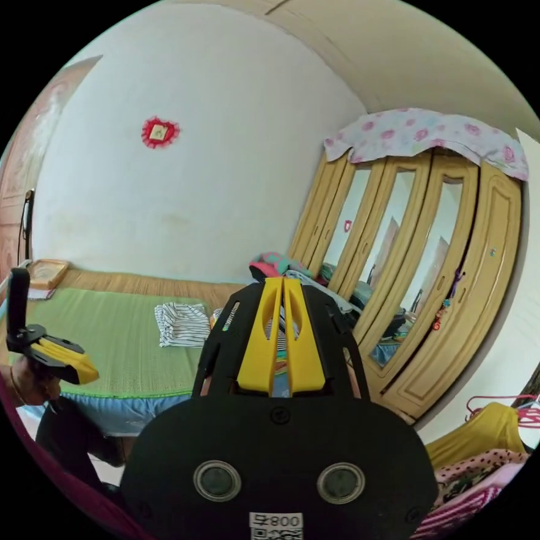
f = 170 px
Operator: distance camera the spot at pixel <412, 200>
A rough figure will do. Write numbers in words.
Robot: One hundred thirty-seven centimetres
Operator: From this vantage point, how far off is the spot at pixel <164, 237>? A rough figure will do. Write numbers in words.
Robot: One hundred seventy-one centimetres
Operator: Depth of the spot at pixel <380, 247> from the viewer? A rough figure will do. Write numbers in words.
Robot: One hundred seventy-one centimetres
Operator: quick check: the spot at pixel <431, 328> or the spot at pixel <253, 148> closer to cam?
Robot: The spot at pixel <431, 328>
